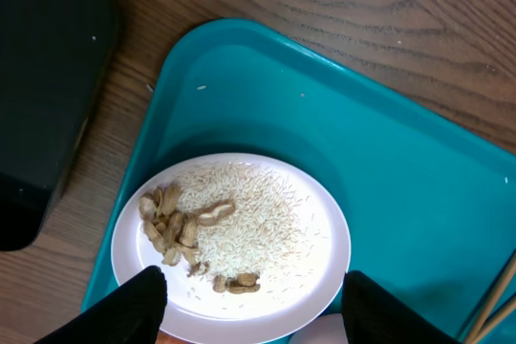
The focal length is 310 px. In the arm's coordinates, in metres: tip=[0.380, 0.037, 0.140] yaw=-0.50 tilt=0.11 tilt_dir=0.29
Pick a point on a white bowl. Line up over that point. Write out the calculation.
White bowl: at (214, 318)
Going straight down, the gripper lands at: (239, 152)
Offset right in the picture ~ -0.024 m
Offset up in the picture ~ -0.162 m
Picture right, in the arm's axes = (cos(yaw), sin(yaw)) = (cos(-0.50), sin(-0.50)) = (0.878, -0.479)
Picture up, in the arm's axes = (-sin(yaw), cos(yaw)) = (0.479, 0.878)
Move = offset right * picture right + offset up * picture up = -0.024 * (0.878, -0.479) + (-0.162) * (0.479, 0.878) = (-0.099, -0.131) m
New position = tip + move = (0.380, 0.037) + (-0.099, -0.131) = (0.281, -0.094) m
Length of the move = sqrt((-0.099)**2 + (-0.131)**2) = 0.164 m
Lined up before moving (within 0.02 m)? 0.164 >= 0.02, so no
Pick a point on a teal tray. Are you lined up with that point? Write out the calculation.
Teal tray: at (448, 204)
Going straight down, the gripper lands at: (239, 152)
Offset right in the picture ~ 0.174 m
Offset up in the picture ~ -0.051 m
Picture right, in the arm's axes = (cos(yaw), sin(yaw)) = (cos(-0.50), sin(-0.50)) = (0.878, -0.479)
Picture up, in the arm's axes = (-sin(yaw), cos(yaw)) = (0.479, 0.878)
Move = offset right * picture right + offset up * picture up = 0.174 * (0.878, -0.479) + (-0.051) * (0.479, 0.878) = (0.128, -0.128) m
New position = tip + move = (0.380, 0.037) + (0.128, -0.128) = (0.508, -0.091) m
Length of the move = sqrt(0.128**2 + (-0.128)**2) = 0.181 m
Lined up (within 0.02 m)? 0.181 >= 0.02, so no
